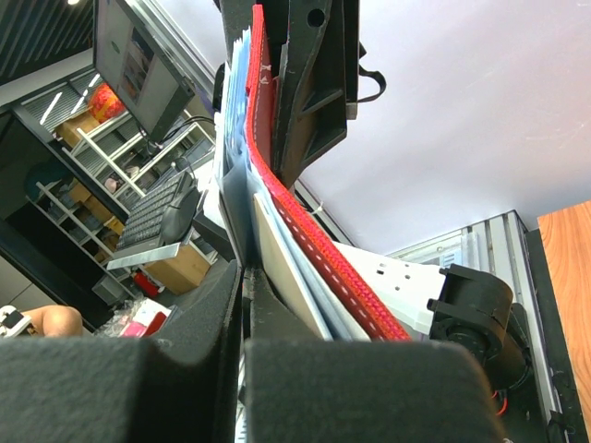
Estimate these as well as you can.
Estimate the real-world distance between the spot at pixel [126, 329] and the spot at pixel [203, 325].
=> 3.712 m
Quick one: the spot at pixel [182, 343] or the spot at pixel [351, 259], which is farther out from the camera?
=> The spot at pixel [351, 259]
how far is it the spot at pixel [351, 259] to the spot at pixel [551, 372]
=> 0.255 m
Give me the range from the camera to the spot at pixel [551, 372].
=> 0.469 m
